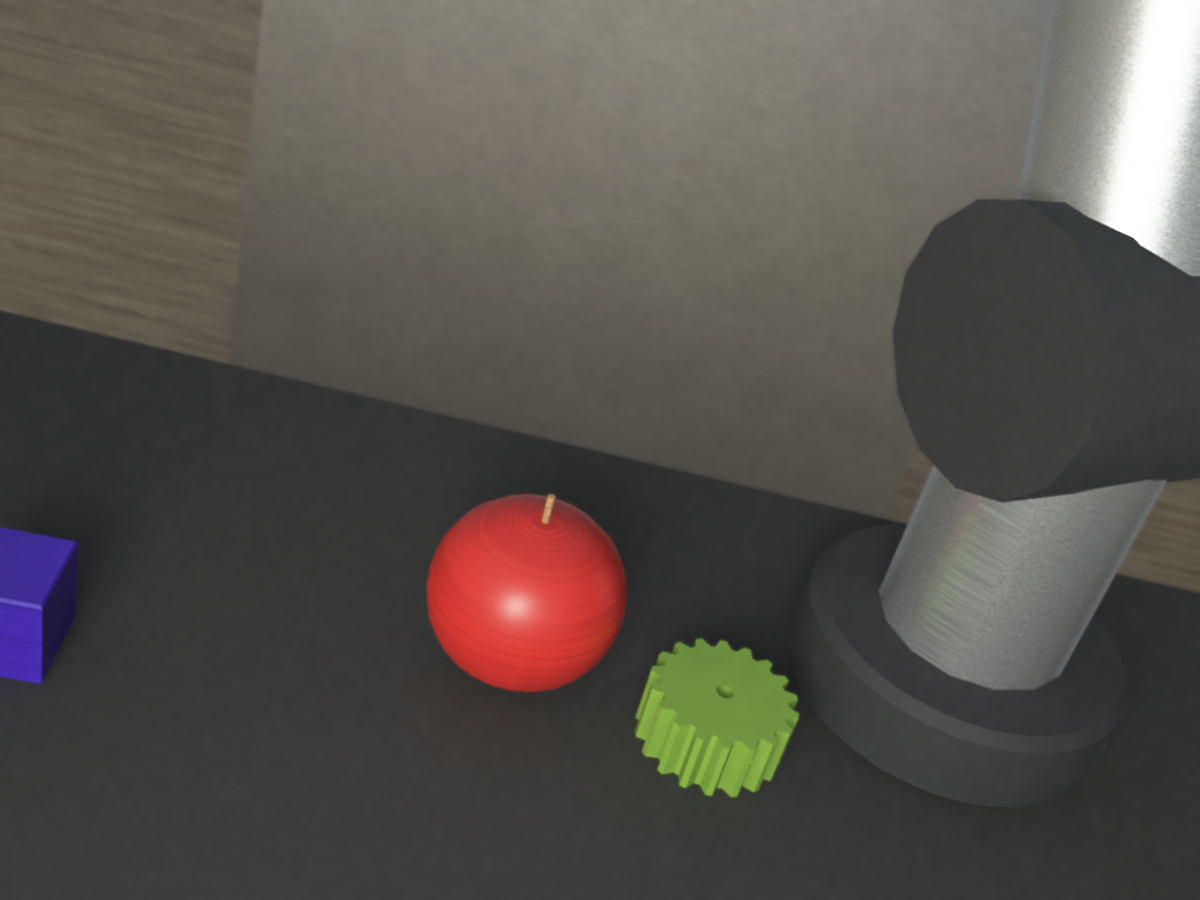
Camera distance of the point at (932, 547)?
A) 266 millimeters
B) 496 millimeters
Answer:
B
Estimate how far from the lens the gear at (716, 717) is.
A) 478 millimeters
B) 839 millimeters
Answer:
A
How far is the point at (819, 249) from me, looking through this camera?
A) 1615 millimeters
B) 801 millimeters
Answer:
A
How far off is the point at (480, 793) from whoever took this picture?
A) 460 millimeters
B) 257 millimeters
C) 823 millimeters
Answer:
A
